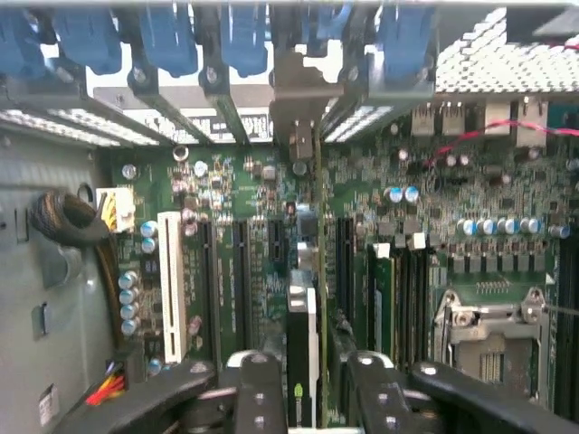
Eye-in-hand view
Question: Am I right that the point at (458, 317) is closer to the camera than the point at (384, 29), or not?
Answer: no

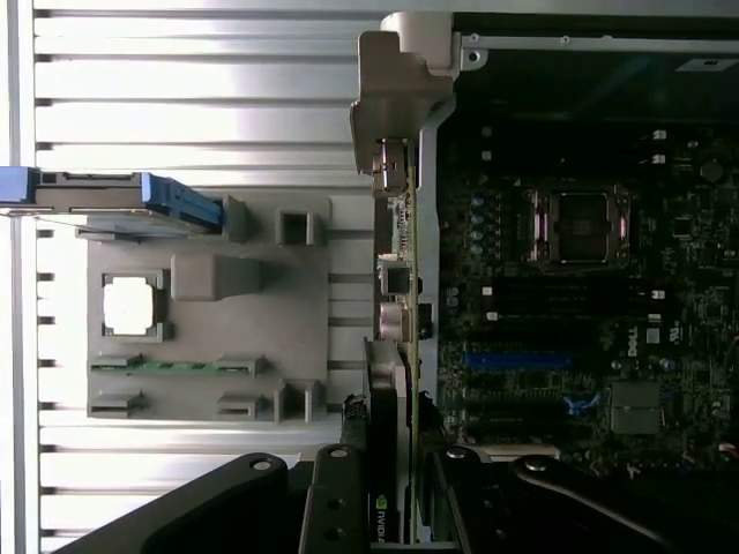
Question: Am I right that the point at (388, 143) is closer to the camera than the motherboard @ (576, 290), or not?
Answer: yes

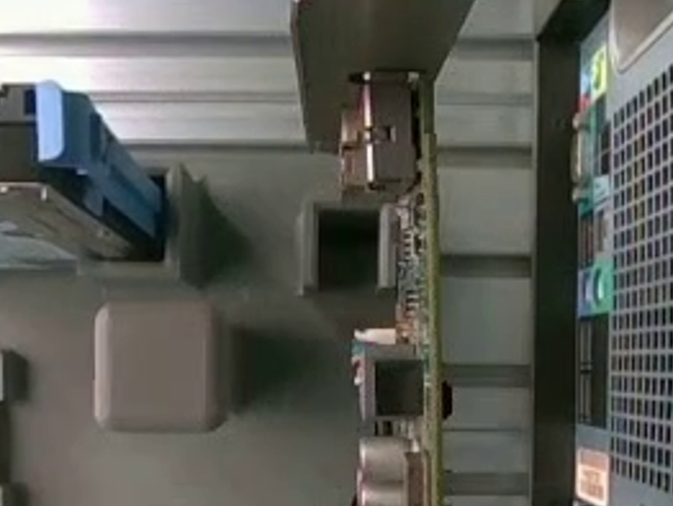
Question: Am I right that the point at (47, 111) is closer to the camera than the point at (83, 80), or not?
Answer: yes

